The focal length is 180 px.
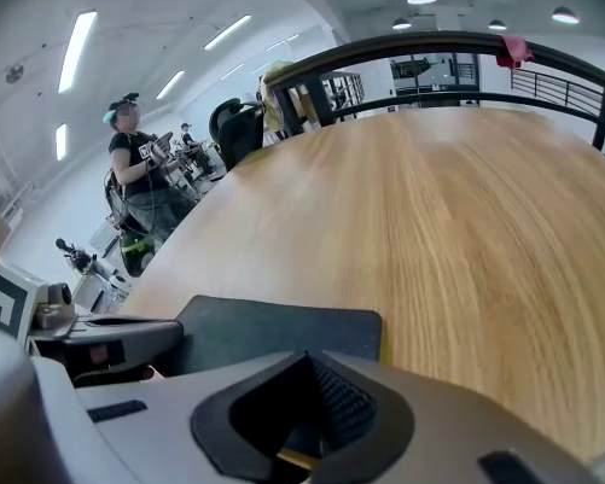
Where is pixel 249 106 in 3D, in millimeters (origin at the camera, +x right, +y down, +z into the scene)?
(-245, -628, 739)

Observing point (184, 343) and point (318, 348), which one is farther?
point (184, 343)

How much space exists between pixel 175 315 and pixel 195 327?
3.43 inches

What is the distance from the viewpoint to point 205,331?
0.163 metres

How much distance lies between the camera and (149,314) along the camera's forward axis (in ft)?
0.841

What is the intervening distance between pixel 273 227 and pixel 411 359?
234 millimetres

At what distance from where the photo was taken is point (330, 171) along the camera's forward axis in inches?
13.10

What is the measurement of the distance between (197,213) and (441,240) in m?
0.570

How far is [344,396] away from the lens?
68 mm

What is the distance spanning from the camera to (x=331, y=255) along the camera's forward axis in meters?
0.192

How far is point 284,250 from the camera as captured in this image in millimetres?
226

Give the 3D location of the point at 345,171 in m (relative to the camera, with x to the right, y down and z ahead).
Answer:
(0.075, -0.124, 0.310)

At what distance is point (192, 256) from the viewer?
1.055ft

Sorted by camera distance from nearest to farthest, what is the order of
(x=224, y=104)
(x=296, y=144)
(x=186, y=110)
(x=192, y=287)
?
(x=192, y=287) → (x=296, y=144) → (x=224, y=104) → (x=186, y=110)

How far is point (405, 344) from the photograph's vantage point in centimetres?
10.7

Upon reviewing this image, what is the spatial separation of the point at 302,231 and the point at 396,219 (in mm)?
117

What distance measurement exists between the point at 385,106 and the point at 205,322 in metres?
0.913

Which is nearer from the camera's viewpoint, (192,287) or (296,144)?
(192,287)

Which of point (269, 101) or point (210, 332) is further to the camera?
point (269, 101)

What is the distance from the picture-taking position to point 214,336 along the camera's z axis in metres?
0.153

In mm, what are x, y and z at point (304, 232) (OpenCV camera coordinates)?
(3, -13, 236)

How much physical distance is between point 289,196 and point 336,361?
284 millimetres

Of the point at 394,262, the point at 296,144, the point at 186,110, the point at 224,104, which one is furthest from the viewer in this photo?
the point at 186,110
